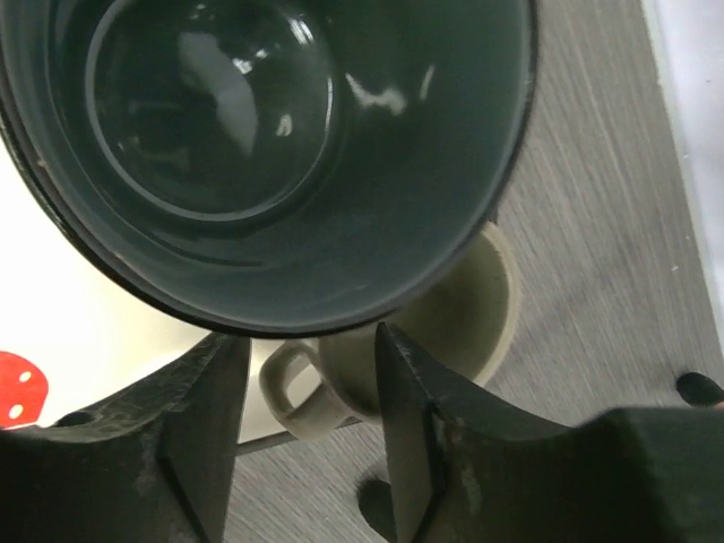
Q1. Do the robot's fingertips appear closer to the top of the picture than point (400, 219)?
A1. No.

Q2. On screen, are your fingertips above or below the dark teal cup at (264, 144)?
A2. Below.

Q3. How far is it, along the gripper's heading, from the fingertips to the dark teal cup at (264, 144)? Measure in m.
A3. 0.049 meters.

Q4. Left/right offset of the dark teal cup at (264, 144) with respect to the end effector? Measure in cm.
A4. Left: 1.5 centimeters.

